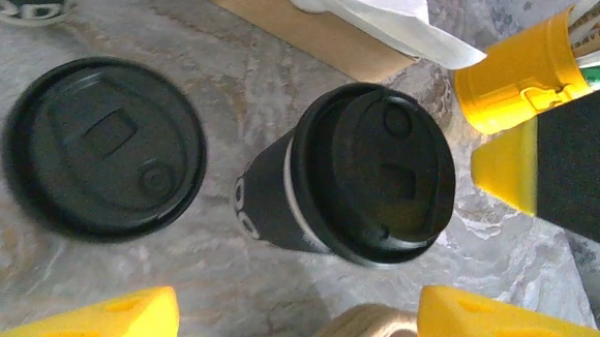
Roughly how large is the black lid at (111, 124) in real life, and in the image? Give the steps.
Physical size ≈ 8.1 cm
Edge pixels: (80, 234), (130, 62)
Apparent size = √((130 − 80)² + (234 − 62)²) = 179 px
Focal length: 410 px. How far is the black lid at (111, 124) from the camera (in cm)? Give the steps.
Depth = focal length × physical size / apparent size = 410 × 8.1 / 179 = 18.6 cm
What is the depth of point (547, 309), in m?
0.441
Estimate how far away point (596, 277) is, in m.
0.549
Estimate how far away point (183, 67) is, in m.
0.277
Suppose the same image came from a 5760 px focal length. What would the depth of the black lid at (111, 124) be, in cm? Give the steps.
Depth = focal length × physical size / apparent size = 5760 × 8.1 / 179 = 260.6 cm
